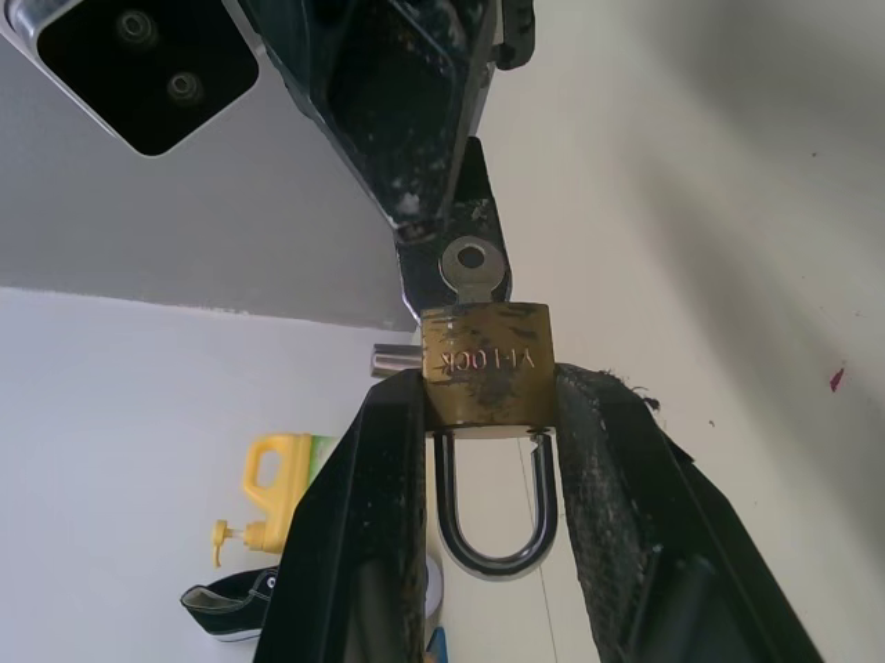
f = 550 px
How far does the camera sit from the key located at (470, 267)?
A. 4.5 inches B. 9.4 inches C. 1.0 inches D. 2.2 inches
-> A. 4.5 inches
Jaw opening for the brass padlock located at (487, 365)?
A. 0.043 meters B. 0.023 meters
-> B. 0.023 meters
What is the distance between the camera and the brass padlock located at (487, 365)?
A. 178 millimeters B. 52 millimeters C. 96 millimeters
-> C. 96 millimeters
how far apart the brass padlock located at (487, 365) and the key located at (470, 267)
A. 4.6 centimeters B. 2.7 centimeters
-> B. 2.7 centimeters
